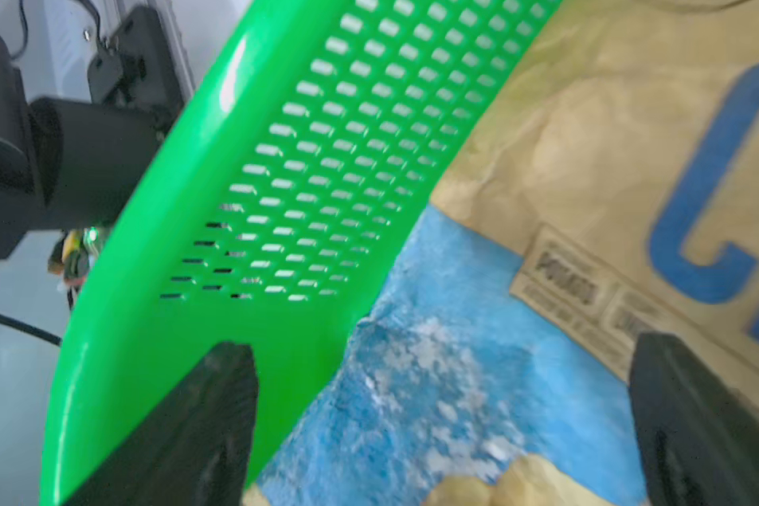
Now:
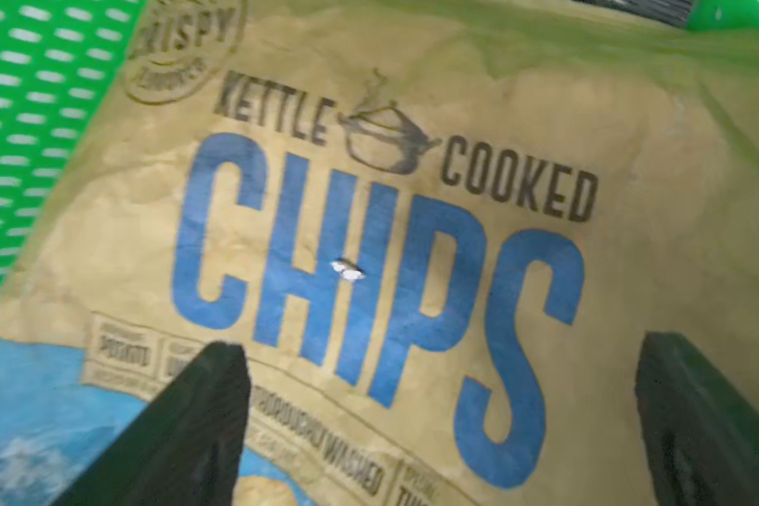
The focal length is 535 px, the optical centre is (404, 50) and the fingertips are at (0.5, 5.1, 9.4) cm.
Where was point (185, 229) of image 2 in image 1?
[695, 169]
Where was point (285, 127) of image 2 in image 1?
out of view
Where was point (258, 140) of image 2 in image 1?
out of view
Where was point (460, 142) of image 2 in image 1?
out of view
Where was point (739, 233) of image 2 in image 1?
out of view
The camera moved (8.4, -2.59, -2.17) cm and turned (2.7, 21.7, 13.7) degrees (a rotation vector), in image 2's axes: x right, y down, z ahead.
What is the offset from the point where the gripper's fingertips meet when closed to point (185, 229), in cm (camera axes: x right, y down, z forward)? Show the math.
In image 1: (695, 169)
Lens distortion: small
Without the rotation = (695, 169) rotated by (-2.7, -21.7, -13.7) degrees = (491, 138)
Parallax in x = 491 - 185 = 306 px
Pixels from centre = 491 - 404 = 87 px
Depth = (focal length · move right - pixels from centre · move ahead) / parallax = (535 · 8.4 - 87 · (-2.17)) / 306 = (4494 - (-188.79)) / 306 = 4682.79 / 306 = 15.3 cm
Right of the camera ≈ -6.3 cm
Down from the camera ≈ 4.8 cm
From the fingertips = (right, down, depth) - fingertips = (-6.3, 4.8, 15.3) - (0.5, 5.1, 9.4) = (-6.8, -0.3, 5.9) cm
Between the fingers? no
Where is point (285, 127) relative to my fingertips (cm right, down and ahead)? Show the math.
In image 1: out of view, so can't triangulate
Estimated depth ≈ 15.6 cm
Right of the camera = (x - centre x) · depth / focal length = (285 - 404) · 15.6 / 535 = -3.5 cm
Down from the camera = (y - centre y) · depth / focal length = (127 - 50) · 15.6 / 535 = 2.2 cm
From the fingertips = (right, down, depth) - fingertips = (-3.5, 2.2, 15.6) - (0.5, 5.1, 9.4) = (-4.0, -2.9, 6.2) cm
Between the fingers? no
